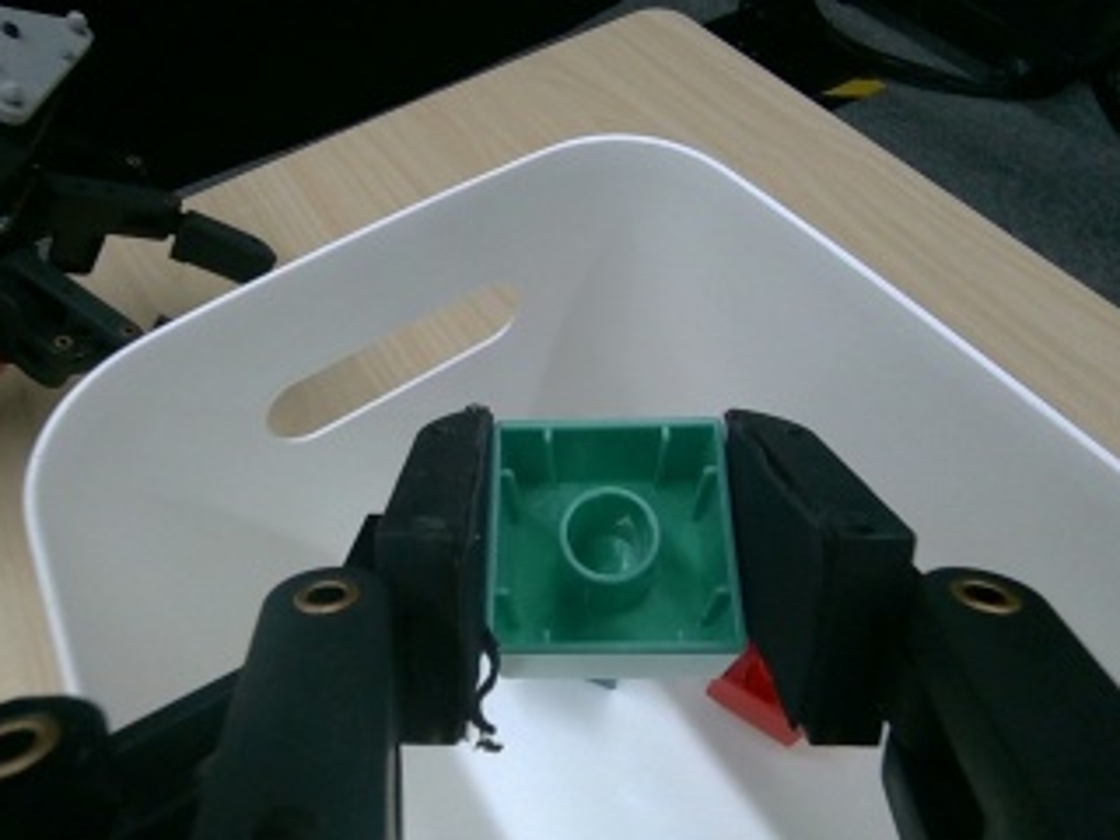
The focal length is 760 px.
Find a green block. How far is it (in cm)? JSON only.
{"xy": [610, 586], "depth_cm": 9.3}
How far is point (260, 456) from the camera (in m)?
0.221
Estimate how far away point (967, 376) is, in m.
0.165
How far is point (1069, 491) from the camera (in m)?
0.157
